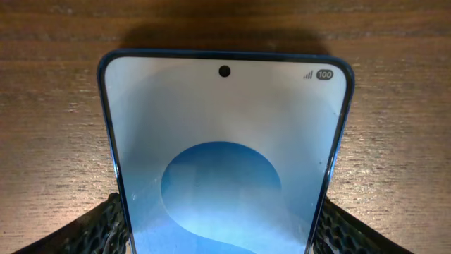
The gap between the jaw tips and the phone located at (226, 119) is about 4.6 centimeters.
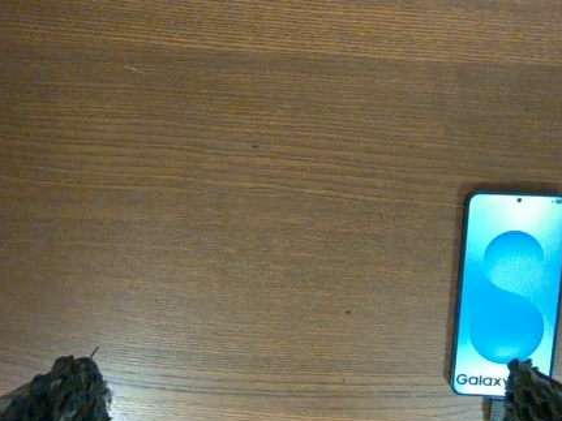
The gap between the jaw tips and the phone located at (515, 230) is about 26.9 centimeters.
